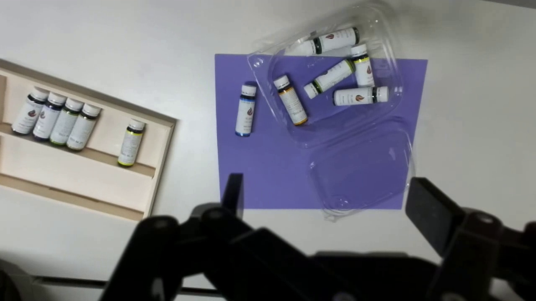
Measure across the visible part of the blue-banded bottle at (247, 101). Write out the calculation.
Actual size: about 8.3 cm
Edge pixels: (242, 136), (250, 82)
Apparent size = sqrt((250 - 242)^2 + (136 - 82)^2) = 55 px
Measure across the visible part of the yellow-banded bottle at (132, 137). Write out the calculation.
Actual size: about 7.7 cm
Edge pixels: (124, 166), (137, 120)
Apparent size = sqrt((137 - 124)^2 + (166 - 120)^2) = 48 px
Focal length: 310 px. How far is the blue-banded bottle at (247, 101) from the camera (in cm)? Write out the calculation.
Depth = focal length * actual size / apparent size = 310 * 8.3 / 55 = 46.8 cm
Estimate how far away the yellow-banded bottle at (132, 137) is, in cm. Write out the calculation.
Depth = focal length * actual size / apparent size = 310 * 7.7 / 48 = 49.7 cm
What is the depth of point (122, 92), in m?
0.471
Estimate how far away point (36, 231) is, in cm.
53.6
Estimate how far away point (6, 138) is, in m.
0.480
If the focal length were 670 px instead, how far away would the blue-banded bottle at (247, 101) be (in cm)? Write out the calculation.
Depth = focal length * actual size / apparent size = 670 * 8.3 / 55 = 101.1 cm
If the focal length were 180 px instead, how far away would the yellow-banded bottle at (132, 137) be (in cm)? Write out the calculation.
Depth = focal length * actual size / apparent size = 180 * 7.7 / 48 = 28.9 cm
